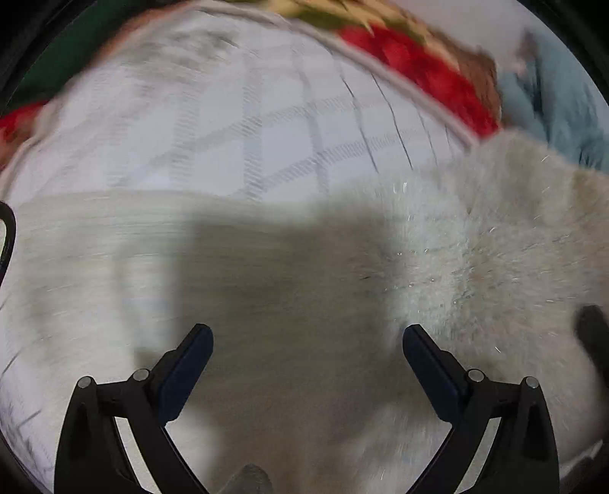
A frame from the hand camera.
Give me the range from the camera to point (352, 401). (Unit: m)

approx. 0.160 m

Give me the range from the camera to point (334, 72). (Unit: m)

approx. 0.217 m

Give me the range from the camera to point (263, 89). (Unit: m)

approx. 0.179 m

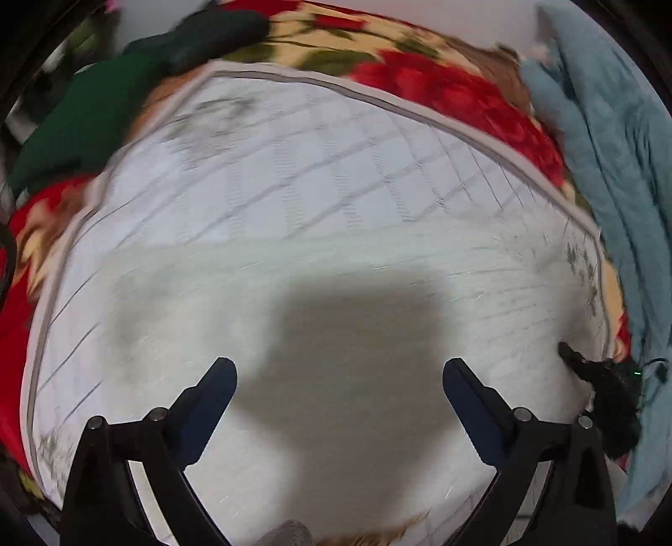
Give me the range from the camera to point (526, 223). (Unit: m)

approx. 0.280 m

Give me the range from the camera to point (347, 301). (Unit: m)

approx. 0.219 m

Give me the range from the camera to point (182, 291). (Unit: m)

approx. 0.193 m

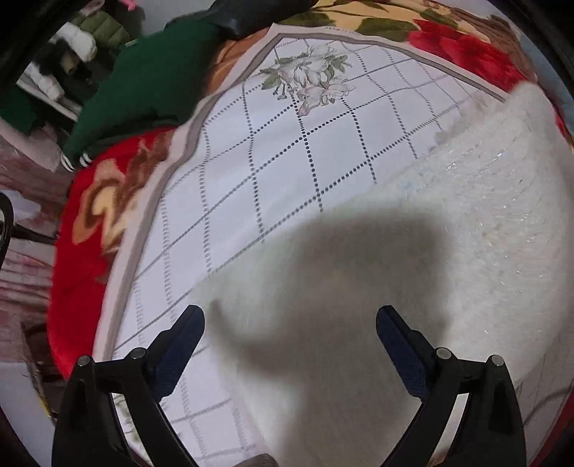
Give me the range from the camera to point (371, 205). (Unit: m)

approx. 0.166 m

Give me the range from the camera to point (366, 335). (Unit: m)

approx. 0.144 m

Give me the range from the camera to point (117, 253). (Unit: m)

approx. 0.223 m

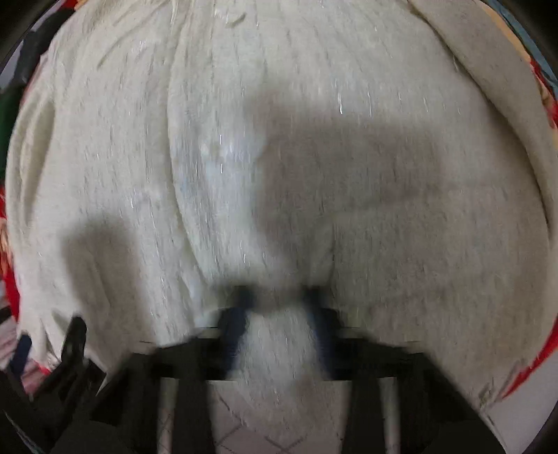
Give me the range from the camera to point (188, 351). (Unit: m)

approx. 0.069 m

Give me the range from the camera to point (205, 357). (Unit: m)

approx. 0.068 m

Give me the range from the camera to point (162, 359). (Unit: m)

approx. 0.062 m

